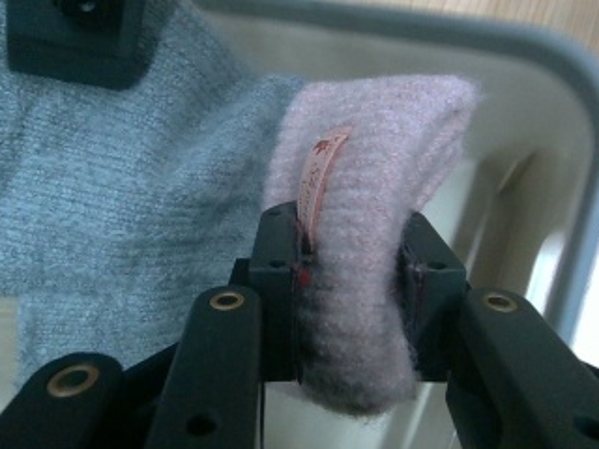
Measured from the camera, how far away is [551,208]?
0.15 metres

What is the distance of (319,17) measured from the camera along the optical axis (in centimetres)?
15.4

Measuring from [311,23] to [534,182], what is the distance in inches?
4.46

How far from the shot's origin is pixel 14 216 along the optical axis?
0.15 metres

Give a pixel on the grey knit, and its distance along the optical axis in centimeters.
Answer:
(73,188), 14.6 centimeters

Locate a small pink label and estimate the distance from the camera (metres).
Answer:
(317, 176), 0.098 metres

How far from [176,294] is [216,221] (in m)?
0.03

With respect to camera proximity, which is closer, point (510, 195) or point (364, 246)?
point (364, 246)

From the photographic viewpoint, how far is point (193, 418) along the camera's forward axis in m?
0.05

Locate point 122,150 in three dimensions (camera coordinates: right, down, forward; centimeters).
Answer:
(-6.5, -2.7, 14.9)

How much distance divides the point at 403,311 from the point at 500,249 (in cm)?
12.6

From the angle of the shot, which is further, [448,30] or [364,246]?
[448,30]

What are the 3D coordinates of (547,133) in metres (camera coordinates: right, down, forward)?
(0.093, -0.034, 0.150)

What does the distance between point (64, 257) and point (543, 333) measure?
0.15 meters

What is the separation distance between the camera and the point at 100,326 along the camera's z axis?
0.15m

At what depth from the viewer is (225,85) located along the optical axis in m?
0.17

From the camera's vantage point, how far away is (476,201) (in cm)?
19.9

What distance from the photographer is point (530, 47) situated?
0.415 feet

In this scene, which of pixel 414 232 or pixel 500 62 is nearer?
pixel 414 232
